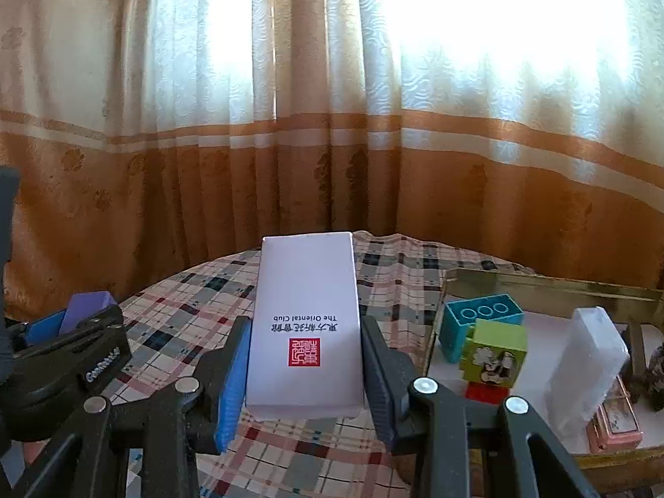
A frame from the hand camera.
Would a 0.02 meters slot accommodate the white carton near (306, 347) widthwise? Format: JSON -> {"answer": false}
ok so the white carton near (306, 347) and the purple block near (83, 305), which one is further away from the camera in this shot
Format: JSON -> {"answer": "purple block"}
